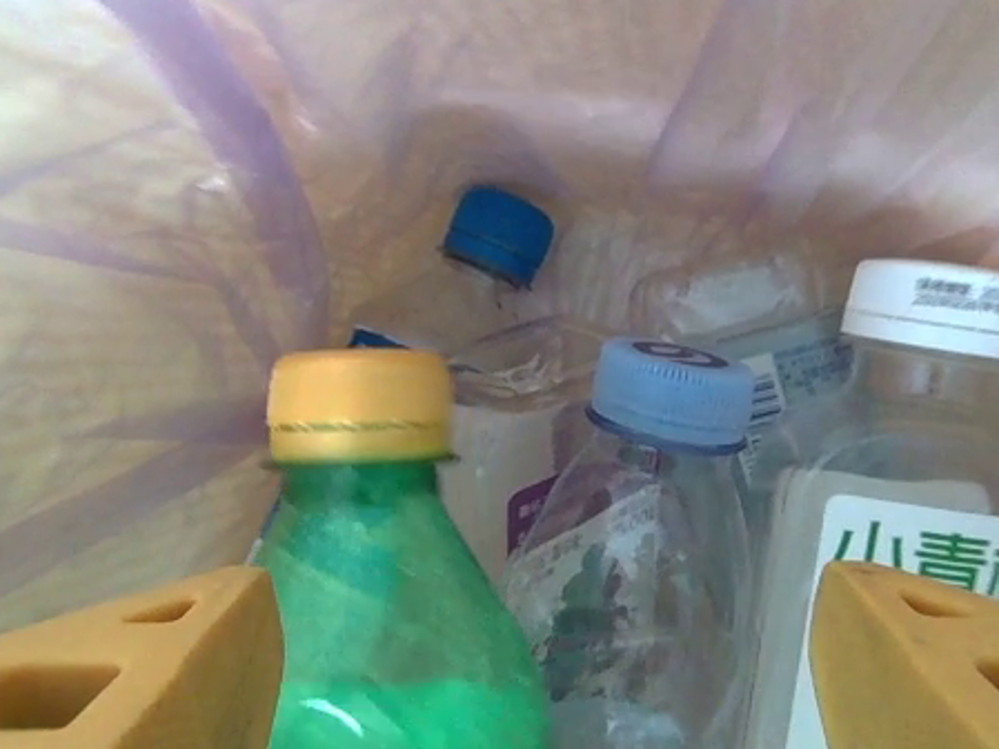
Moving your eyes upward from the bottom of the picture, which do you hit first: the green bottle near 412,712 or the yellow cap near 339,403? The green bottle
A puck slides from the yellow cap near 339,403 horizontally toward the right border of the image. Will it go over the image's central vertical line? Yes
